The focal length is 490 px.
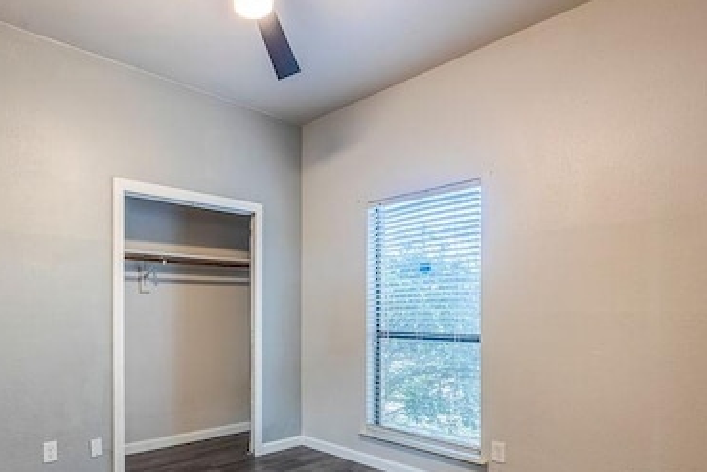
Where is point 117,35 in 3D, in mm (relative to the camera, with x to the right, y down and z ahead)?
(-1394, -1162, 2833)

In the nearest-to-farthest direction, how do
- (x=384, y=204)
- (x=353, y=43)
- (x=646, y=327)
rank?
(x=646, y=327) < (x=353, y=43) < (x=384, y=204)

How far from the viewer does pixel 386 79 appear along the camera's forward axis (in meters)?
3.67

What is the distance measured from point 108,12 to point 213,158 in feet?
4.01

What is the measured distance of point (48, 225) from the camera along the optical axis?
264cm

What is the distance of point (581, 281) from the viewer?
288 centimetres

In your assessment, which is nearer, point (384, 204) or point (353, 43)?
point (353, 43)

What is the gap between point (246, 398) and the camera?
14.5ft

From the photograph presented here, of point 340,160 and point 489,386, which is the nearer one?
point 489,386

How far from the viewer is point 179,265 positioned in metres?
4.10

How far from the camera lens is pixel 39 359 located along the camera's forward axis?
8.16ft

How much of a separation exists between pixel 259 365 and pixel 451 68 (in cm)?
246

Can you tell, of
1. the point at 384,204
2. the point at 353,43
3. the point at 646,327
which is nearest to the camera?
the point at 646,327

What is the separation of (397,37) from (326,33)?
42 centimetres

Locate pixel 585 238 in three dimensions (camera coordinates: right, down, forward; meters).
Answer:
(1.16, 0.05, 2.90)

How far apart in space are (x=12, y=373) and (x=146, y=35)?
2.10m

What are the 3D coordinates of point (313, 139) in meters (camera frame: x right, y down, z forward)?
(-0.39, -0.78, 4.28)

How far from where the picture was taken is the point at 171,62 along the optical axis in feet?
10.4

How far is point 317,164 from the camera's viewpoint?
422cm

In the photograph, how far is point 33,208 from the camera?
2587mm

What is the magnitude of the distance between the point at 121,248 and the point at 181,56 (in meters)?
1.26

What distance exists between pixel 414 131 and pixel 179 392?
9.14 ft

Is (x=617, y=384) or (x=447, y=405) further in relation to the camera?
(x=447, y=405)
